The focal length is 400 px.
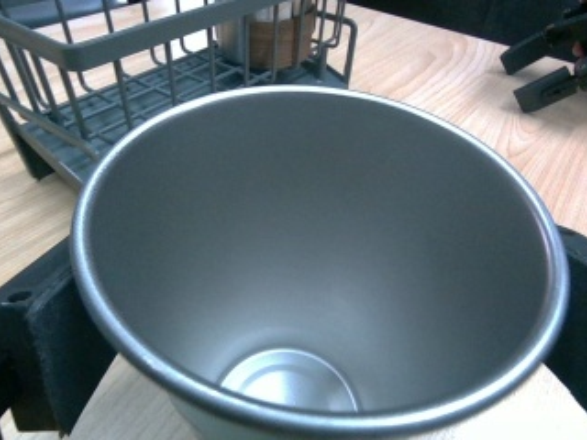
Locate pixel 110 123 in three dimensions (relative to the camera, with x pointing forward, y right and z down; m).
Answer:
(0.213, -0.099, -0.052)

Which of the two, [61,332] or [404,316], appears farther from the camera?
[404,316]

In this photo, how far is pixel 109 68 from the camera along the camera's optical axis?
36.0 centimetres

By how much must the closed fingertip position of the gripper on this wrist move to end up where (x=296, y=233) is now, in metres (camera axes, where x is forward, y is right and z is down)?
(0.017, -0.006, -0.003)

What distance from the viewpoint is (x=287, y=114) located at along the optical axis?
0.107 m

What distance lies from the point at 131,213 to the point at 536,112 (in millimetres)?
376

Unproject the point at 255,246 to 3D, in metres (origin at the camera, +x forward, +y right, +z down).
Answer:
(0.128, -0.012, 0.009)

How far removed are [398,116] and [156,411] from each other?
0.135m

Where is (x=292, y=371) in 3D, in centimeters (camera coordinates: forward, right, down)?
(14.6, 0.0, 5.5)

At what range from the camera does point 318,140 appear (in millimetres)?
113

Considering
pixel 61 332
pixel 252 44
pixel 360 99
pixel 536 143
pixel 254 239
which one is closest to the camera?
pixel 61 332

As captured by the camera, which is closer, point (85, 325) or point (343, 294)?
point (85, 325)

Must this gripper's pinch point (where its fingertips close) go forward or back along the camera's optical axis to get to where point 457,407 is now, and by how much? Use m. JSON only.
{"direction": "back", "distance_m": 0.063}

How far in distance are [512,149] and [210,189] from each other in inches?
10.98

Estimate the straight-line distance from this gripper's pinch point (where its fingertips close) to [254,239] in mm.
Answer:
23

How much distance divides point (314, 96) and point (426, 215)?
0.043 m

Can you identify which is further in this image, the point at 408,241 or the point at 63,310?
the point at 408,241

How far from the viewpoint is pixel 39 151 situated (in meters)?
0.211

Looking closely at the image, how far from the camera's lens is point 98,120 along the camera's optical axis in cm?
21.8

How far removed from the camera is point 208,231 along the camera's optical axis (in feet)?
0.364

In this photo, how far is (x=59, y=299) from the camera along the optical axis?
65mm

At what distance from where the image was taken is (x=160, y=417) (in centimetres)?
14.8

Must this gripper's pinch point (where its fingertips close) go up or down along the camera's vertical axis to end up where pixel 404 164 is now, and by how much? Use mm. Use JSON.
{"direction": "up", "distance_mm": 22}

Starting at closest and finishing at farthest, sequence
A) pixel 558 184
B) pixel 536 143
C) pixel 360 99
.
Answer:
pixel 360 99 < pixel 558 184 < pixel 536 143

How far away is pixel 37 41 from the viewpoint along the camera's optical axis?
144 mm

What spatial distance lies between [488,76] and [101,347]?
17.21 inches

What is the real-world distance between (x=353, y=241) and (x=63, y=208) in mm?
179
